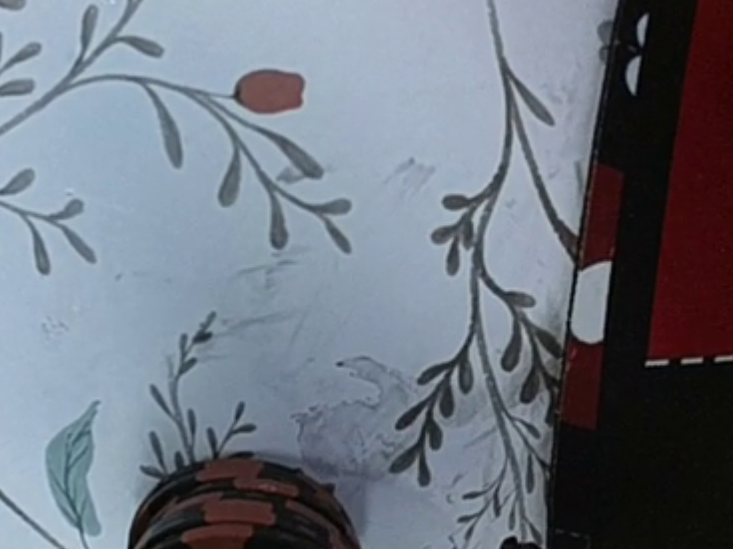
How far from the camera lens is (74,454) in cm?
11.5

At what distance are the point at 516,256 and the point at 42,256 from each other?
8.1cm

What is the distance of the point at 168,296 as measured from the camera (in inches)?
4.35

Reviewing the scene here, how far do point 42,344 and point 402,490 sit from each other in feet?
0.23

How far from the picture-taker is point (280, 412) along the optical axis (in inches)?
4.55

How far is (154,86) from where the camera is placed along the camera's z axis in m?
0.10

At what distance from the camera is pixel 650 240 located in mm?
112

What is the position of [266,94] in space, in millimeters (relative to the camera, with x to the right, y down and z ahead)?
(-16, -29, 106)

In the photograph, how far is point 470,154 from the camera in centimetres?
11.0

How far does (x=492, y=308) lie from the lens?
0.375 ft

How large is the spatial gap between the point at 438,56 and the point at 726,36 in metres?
0.05

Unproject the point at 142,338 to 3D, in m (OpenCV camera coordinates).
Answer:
(-0.038, 0.011, 0.112)

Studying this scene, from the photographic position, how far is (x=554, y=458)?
11.8 centimetres

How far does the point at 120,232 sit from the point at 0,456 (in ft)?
0.17

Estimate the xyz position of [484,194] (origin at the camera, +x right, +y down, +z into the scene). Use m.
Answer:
(0.019, -0.013, 0.111)

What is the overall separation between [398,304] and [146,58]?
0.190 ft

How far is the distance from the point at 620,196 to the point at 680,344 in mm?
30

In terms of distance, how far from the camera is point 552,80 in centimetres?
10.8
